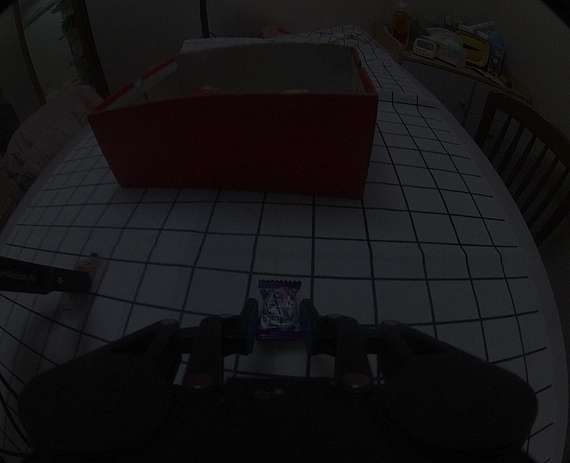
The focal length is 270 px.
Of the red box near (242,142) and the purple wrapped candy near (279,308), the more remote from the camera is the red box.
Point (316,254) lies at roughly 8 inches from the camera.
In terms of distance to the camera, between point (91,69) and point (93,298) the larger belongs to point (91,69).
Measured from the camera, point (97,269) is 8 inches away.
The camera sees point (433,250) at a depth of 8 inches.
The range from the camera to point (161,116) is 8 inches.
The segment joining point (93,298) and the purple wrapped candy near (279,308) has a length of 7 inches.
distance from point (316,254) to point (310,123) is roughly 4 inches
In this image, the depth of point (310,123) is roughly 7 inches.
